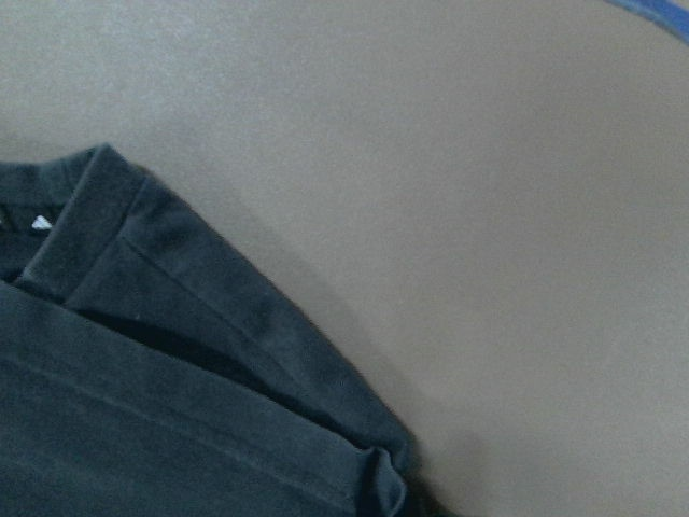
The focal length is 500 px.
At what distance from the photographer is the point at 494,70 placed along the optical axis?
15.4cm

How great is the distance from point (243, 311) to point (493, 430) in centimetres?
8.8

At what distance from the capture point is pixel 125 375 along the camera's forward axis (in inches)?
6.26

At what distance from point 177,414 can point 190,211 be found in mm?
65

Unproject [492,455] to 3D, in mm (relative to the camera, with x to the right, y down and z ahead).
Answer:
(47, 63, 158)

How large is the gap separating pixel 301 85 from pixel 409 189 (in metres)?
0.05

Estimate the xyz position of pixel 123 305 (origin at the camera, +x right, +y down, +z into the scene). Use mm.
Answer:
(-70, 15, 157)

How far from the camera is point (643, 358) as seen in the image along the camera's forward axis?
0.508ft

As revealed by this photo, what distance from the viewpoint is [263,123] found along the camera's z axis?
0.16 meters

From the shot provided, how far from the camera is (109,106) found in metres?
0.16

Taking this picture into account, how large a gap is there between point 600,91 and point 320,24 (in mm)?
89

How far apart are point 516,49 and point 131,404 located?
0.540 feet

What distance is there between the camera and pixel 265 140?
15.9 cm

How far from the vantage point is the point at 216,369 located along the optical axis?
15.8 centimetres

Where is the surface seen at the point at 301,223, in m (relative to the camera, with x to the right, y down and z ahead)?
(-0.014, -0.011, 0.159)

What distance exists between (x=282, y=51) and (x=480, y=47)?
0.06 meters

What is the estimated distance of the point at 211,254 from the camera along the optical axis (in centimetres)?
15.7

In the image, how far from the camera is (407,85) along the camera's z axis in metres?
0.16
